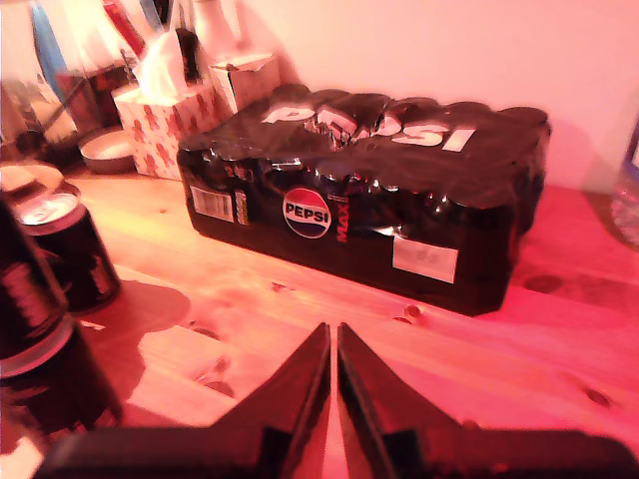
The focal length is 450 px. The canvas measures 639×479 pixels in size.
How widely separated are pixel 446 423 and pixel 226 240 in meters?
0.512

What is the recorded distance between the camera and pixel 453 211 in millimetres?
392

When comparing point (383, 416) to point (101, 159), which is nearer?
point (383, 416)

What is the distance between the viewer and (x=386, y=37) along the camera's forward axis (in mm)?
622

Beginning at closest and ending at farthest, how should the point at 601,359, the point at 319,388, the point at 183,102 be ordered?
the point at 319,388
the point at 601,359
the point at 183,102

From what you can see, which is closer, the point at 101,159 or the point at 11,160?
the point at 101,159

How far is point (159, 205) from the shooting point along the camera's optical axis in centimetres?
66.3

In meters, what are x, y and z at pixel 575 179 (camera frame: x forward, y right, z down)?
(0.608, 0.334, -0.084)

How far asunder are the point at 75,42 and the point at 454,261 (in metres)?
0.857

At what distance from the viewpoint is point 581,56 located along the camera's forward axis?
52.5 centimetres

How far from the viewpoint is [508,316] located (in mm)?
438

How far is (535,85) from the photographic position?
0.565m

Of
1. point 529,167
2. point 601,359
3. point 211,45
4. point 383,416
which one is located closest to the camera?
point 383,416

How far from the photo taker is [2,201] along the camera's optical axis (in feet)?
0.832

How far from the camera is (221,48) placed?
0.716 metres

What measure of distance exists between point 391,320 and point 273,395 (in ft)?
1.203

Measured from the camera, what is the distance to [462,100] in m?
0.618

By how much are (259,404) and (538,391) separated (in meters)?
0.351

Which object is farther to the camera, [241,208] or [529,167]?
[241,208]

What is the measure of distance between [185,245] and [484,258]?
0.362 m

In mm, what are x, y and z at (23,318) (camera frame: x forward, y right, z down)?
(271, -181, 46)

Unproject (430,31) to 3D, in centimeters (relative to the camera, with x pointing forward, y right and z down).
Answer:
(59.0, 13.6, -27.4)

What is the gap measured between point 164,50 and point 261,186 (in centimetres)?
31.9
